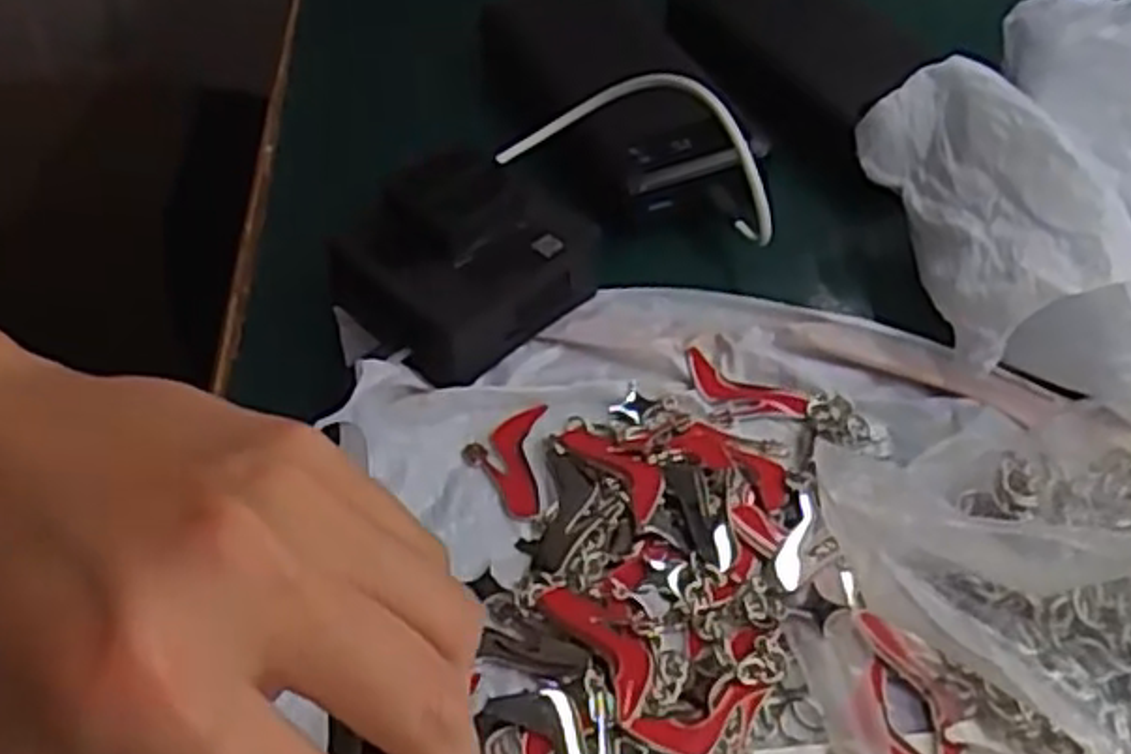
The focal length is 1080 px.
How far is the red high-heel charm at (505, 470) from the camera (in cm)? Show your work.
Edges: (527, 408), (526, 522)
True size ≈ 3.8 cm
Size in the image = √((527 − 526)² + (522 − 408)²) = 114 px
Depth = focal length × true size ÷ size in the image = 1080 × 3.8 ÷ 114 = 36.0 cm
